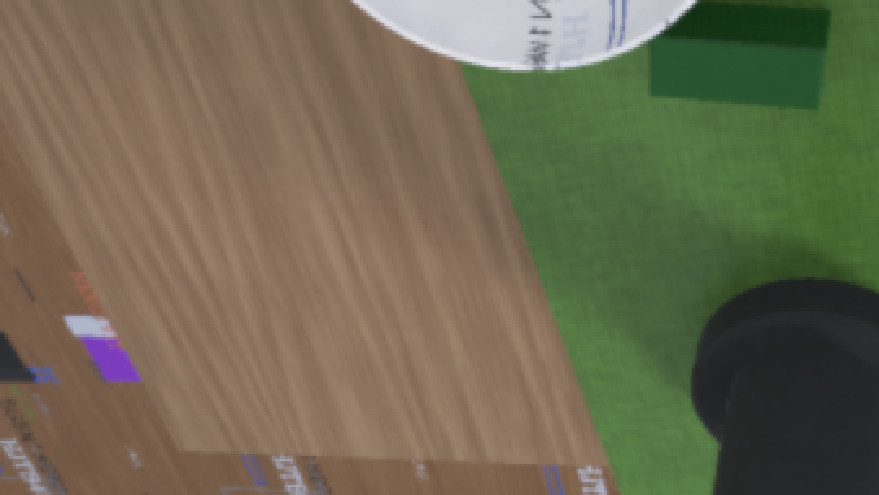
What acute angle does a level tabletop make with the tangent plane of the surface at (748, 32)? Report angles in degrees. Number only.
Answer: 88
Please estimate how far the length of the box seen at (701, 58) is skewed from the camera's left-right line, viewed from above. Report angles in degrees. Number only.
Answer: 6
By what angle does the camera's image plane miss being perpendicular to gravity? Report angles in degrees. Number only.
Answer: 44
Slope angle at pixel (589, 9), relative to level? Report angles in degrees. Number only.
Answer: 52
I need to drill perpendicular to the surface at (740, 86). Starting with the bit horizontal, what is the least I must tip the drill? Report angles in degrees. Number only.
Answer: 90
